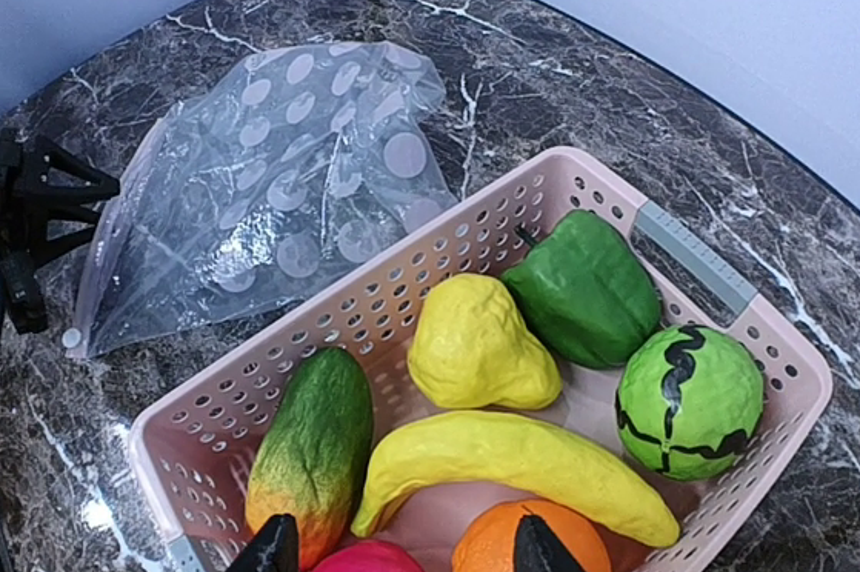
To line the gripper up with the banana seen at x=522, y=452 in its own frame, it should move 50 mm to the right and 74 mm down.
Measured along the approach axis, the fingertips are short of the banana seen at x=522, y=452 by 98 mm.
